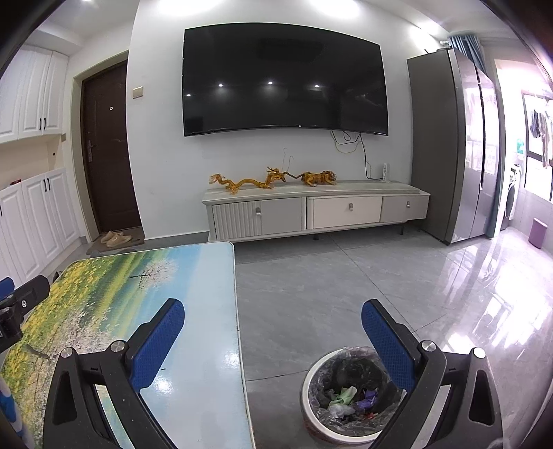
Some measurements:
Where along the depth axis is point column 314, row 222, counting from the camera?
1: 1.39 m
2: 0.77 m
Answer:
1
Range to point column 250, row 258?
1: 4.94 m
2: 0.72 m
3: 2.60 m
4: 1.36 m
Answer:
4
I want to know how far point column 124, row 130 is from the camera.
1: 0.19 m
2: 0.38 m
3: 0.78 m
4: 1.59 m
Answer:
4
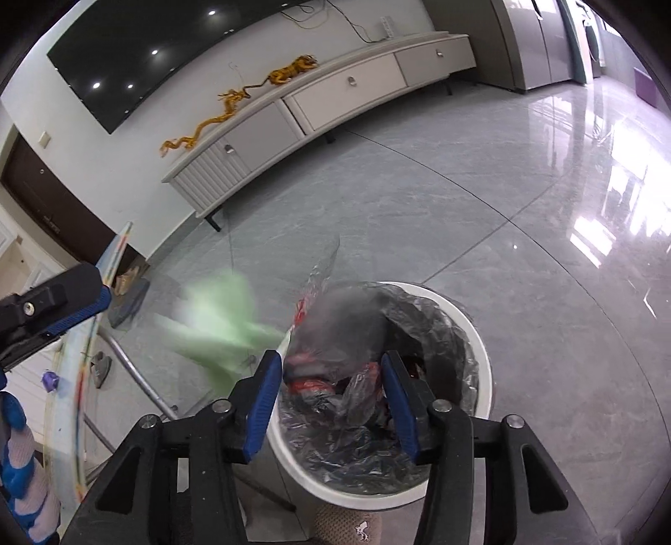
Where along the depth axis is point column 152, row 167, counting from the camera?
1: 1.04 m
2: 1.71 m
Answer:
1
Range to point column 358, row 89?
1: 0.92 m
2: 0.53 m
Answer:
1
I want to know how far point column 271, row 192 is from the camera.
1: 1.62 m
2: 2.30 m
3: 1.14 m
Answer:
3
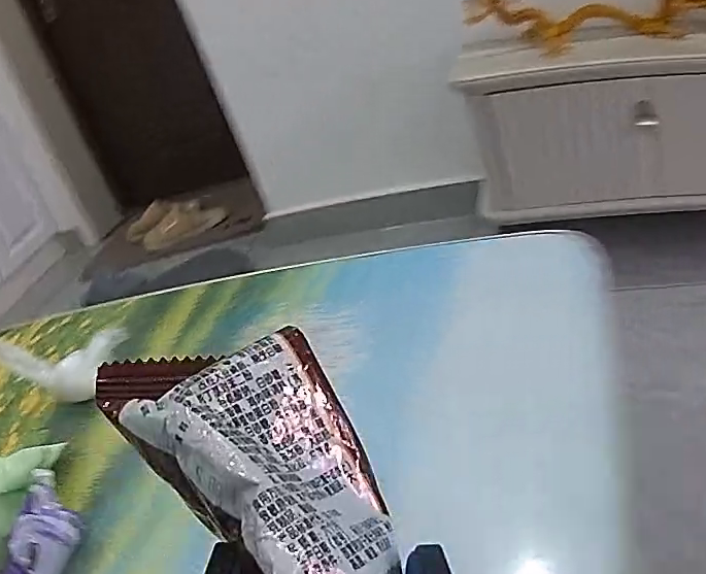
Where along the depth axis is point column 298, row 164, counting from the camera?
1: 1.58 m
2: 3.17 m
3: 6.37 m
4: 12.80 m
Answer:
1
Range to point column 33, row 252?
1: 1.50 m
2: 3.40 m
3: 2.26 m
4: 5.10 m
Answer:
3
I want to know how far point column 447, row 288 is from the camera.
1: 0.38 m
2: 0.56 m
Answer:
1
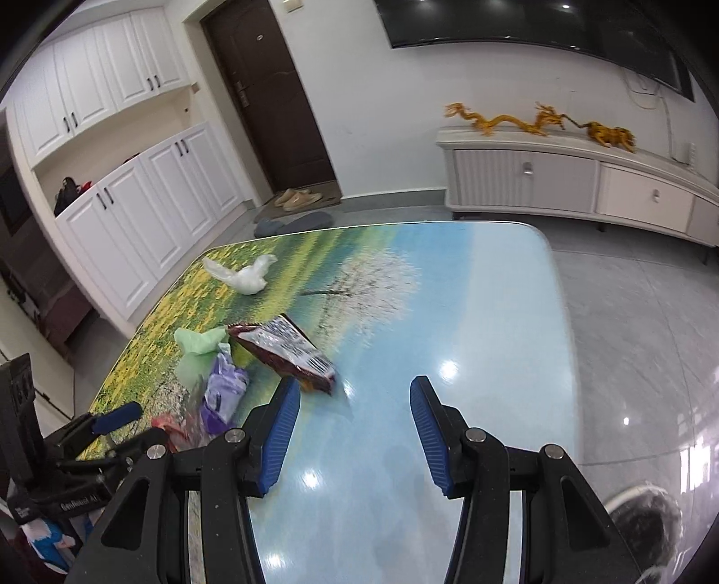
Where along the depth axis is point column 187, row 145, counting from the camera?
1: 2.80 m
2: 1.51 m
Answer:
2
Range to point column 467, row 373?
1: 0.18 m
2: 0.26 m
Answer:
1
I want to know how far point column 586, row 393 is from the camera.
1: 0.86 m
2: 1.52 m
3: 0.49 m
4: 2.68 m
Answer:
3
